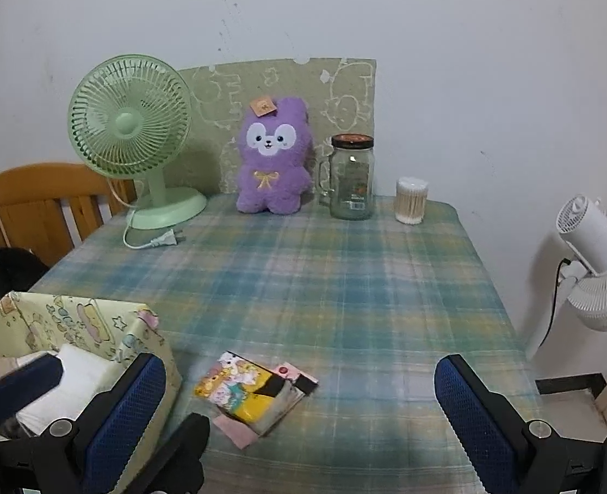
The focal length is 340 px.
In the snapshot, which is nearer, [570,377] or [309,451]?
[309,451]

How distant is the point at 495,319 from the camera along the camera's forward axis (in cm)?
34.9

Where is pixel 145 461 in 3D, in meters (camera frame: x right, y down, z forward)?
(-0.125, 0.168, 0.203)

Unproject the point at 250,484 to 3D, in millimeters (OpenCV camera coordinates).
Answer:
(-40, 178, 204)

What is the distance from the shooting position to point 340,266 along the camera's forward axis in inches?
18.16

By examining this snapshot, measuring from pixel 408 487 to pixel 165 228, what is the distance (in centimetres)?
56.0

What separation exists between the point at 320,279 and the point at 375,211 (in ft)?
0.782

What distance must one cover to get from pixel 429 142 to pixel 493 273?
0.361 metres

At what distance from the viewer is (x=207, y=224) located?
0.591 m

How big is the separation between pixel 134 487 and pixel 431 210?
64.2 cm

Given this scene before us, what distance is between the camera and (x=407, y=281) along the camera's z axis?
0.422 metres

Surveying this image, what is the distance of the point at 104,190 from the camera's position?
72.4cm

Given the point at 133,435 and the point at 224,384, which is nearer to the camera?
the point at 133,435

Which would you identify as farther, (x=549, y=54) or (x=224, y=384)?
(x=549, y=54)

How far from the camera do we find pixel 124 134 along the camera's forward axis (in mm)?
455

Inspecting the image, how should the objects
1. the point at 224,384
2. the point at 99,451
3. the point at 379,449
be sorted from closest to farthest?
the point at 99,451, the point at 379,449, the point at 224,384

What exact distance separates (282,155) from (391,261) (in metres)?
0.268

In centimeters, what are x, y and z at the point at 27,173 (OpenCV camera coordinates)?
(-81.7, -23.1, 72.8)

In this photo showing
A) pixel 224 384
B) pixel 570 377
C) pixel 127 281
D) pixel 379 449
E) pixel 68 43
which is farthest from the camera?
pixel 570 377

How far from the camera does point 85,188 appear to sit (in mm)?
728

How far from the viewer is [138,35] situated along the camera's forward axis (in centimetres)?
55.6

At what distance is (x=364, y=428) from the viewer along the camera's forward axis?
0.246 meters

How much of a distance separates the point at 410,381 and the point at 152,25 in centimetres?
77.6
